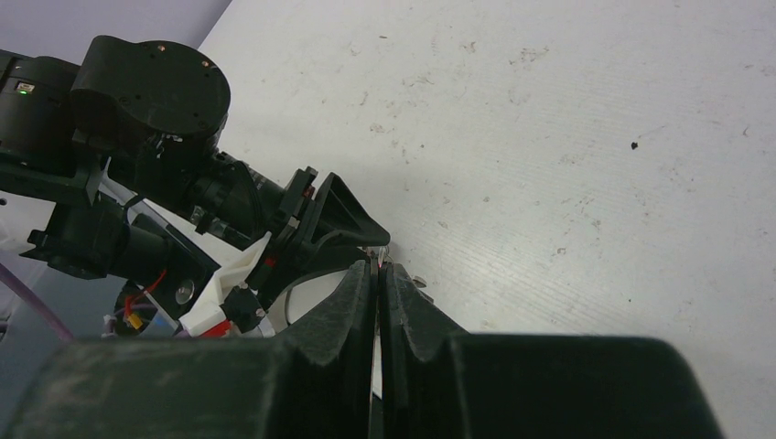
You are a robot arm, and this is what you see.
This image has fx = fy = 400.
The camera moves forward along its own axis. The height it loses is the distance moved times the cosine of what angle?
~34°.
